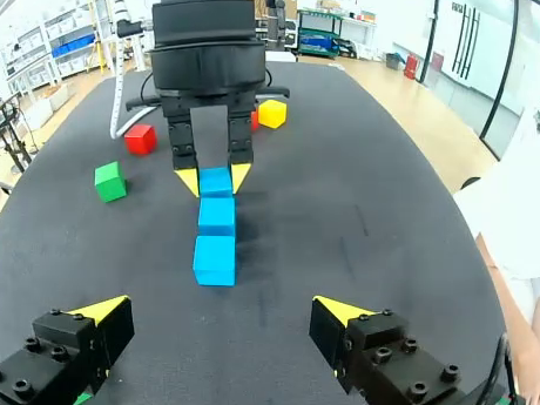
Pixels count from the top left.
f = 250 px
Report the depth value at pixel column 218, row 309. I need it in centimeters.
17.6 centimeters.

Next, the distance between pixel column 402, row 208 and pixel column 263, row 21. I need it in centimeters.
352.6 centimeters.

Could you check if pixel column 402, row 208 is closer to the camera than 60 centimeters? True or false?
True.

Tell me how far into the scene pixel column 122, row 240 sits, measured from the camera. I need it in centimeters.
20.7 centimeters.

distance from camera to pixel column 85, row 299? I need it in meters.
0.160 meters.

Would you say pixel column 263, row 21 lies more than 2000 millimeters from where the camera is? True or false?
True.

